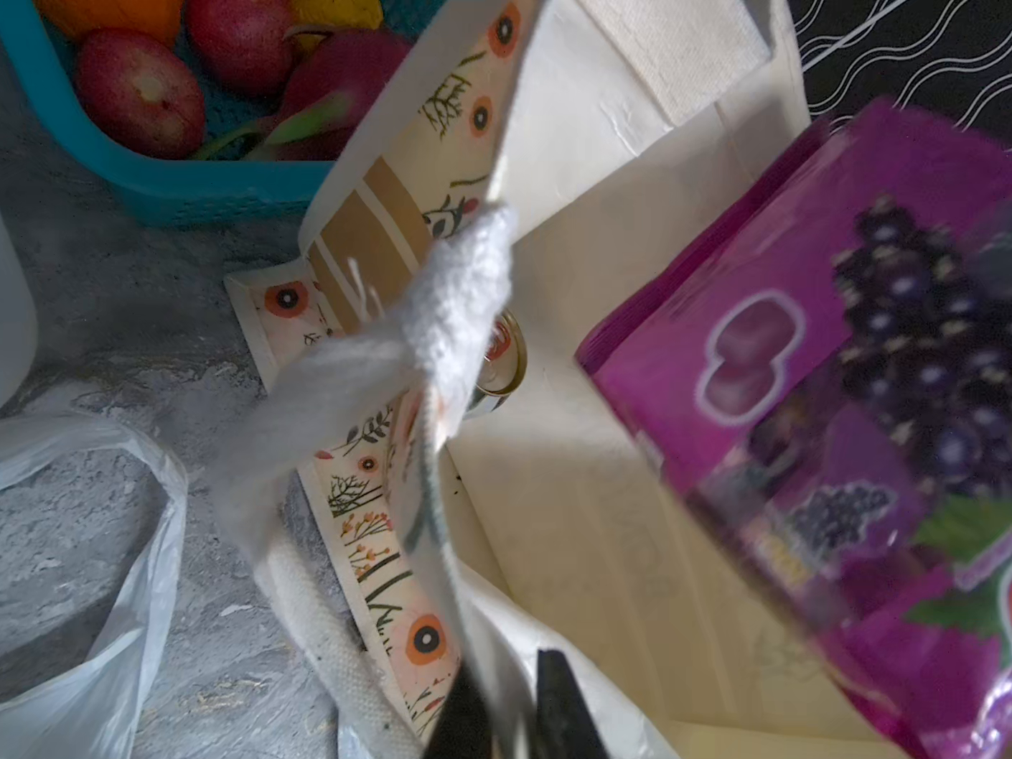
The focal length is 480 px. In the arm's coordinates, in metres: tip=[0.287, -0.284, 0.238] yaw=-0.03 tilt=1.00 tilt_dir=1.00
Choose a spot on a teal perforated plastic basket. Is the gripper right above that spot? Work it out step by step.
Teal perforated plastic basket: at (169, 192)
Spot straight below the gripper: (246, 624)
Error right in the image ≈ -0.074 m
Error up in the image ≈ 0.151 m
Image right, in the arm's axes = (cos(yaw), sin(yaw)) = (cos(-0.03), sin(-0.03)) = (1.000, -0.030)
Image up, in the arm's axes = (-sin(yaw), cos(yaw)) = (0.030, 1.000)
Move = error right * image right + error up * image up = -0.074 * (1.000, -0.030) + 0.151 * (0.030, 1.000) = (-0.069, 0.153) m
Goal = tip + move = (0.287, -0.284) + (-0.069, 0.153) = (0.218, -0.131) m
Length of the move = sqrt((-0.069)^2 + 0.153^2) = 0.168 m
Lined up (within 0.02 m)? 0.168 >= 0.02, so no
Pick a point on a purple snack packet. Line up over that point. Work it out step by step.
Purple snack packet: at (926, 420)
Spot straight below the gripper: (246, 624)
Error right in the image ≈ 0.090 m
Error up in the image ≈ 0.053 m
Image right, in the arm's axes = (cos(yaw), sin(yaw)) = (cos(-0.03), sin(-0.03)) = (1.000, -0.030)
Image up, in the arm's axes = (-sin(yaw), cos(yaw)) = (0.030, 1.000)
Move = error right * image right + error up * image up = 0.090 * (1.000, -0.030) + 0.053 * (0.030, 1.000) = (0.092, 0.050) m
Goal = tip + move = (0.287, -0.284) + (0.092, 0.050) = (0.379, -0.234) m
Length of the move = sqrt(0.092^2 + 0.050^2) = 0.105 m
Lined up before the move (within 0.02 m)? 0.105 >= 0.02, so no
